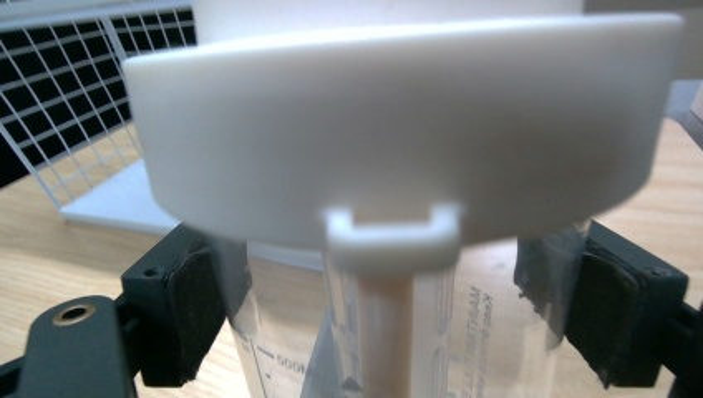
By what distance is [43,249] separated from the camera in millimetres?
368

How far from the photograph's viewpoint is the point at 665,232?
0.861 ft

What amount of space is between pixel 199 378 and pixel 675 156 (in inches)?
17.42

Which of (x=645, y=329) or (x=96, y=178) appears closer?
(x=645, y=329)

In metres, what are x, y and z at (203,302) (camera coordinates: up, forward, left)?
(-0.022, 0.078, 0.032)

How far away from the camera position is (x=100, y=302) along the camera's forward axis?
65 millimetres

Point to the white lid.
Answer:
[398, 125]

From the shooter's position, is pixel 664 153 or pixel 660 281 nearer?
pixel 660 281

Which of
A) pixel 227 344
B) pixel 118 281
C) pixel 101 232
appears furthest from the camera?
pixel 101 232

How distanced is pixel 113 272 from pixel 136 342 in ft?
1.010

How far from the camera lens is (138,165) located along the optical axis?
1.595 feet

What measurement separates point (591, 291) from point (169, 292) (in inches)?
3.34

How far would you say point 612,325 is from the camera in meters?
0.071

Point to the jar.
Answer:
[398, 330]

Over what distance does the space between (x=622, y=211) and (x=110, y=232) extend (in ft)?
1.572

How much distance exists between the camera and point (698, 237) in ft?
0.833

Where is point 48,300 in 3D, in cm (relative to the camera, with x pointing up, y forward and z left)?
(-8.5, 30.2, 25.5)

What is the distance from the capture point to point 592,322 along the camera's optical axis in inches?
2.97

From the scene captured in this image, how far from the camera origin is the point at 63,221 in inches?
16.12
